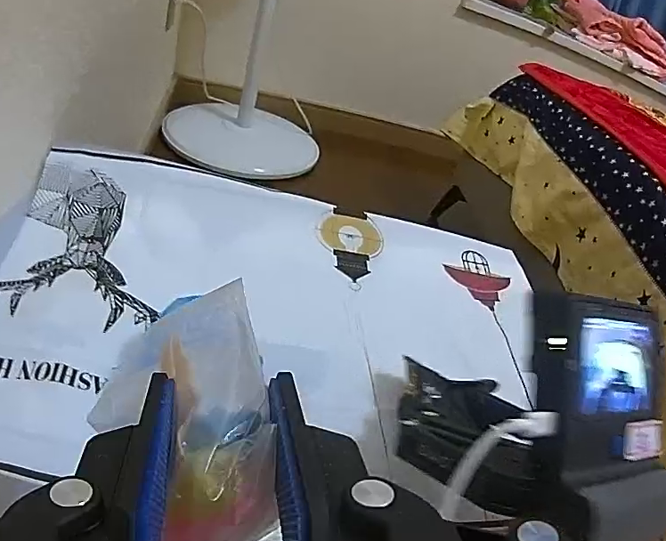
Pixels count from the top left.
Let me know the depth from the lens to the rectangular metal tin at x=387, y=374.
no rectangular metal tin visible
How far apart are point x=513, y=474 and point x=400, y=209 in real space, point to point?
1.156m
